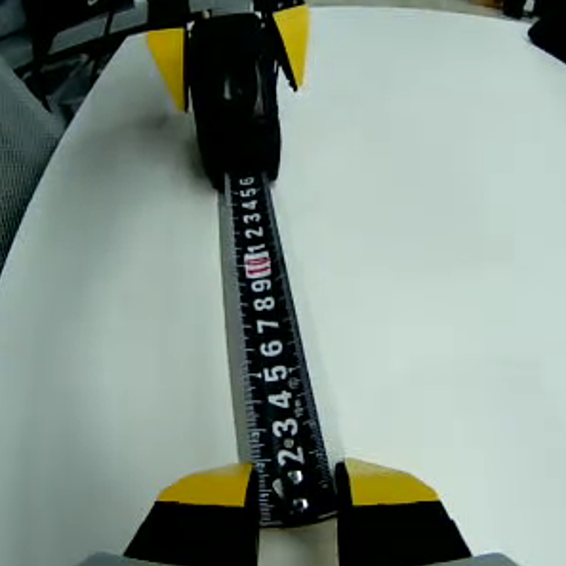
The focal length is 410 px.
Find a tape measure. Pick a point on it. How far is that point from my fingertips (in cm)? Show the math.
Where the fingertips would meet: pixel (297, 459), depth ≈ 12.5 cm
Tape measure: pixel (298, 494), depth ≈ 11.1 cm
Forward = object depth - fingertip depth = 11.1 - 12.5 = -1.4 cm
Right of the fingertips ≈ 0.0 cm
Down from the fingertips ≈ 0.6 cm
Total distance = √(forward² + right² + down²) = √((-1.4)² + 0.0² + 0.6²) = 1.5 cm
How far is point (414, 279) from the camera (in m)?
0.177
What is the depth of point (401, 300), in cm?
16.9
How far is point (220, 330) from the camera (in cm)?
16.4
